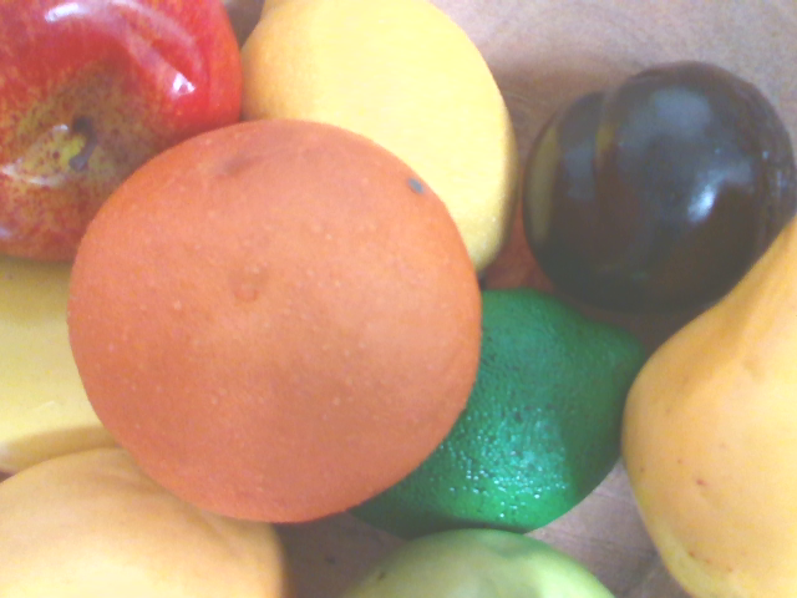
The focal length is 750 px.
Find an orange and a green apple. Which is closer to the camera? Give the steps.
Orange: at (274, 318), depth ≈ 11.5 cm
Green apple: at (480, 574), depth ≈ 15.1 cm
Depths: 11.5 < 15.1
Closer to the camera: orange
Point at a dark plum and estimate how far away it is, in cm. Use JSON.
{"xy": [660, 187], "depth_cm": 15.8}
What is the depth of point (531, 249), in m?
0.19
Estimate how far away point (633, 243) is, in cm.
16.3
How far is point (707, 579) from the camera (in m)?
0.14
